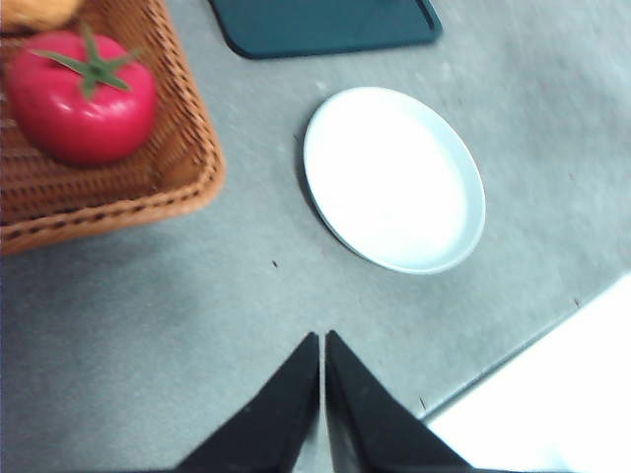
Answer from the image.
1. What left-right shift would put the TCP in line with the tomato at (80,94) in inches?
Estimate: 5.3 in left.
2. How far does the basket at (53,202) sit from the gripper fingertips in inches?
My estimate: 9.8 in.
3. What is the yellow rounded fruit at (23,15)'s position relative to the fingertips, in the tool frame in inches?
I'd say 7.7 in left, 4.1 in up and 8.5 in forward.
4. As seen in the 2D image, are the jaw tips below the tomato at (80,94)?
Yes.
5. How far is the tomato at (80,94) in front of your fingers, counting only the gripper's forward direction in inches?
That'd be 6.2 in.
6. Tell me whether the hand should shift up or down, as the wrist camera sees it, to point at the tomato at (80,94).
Direction: up.
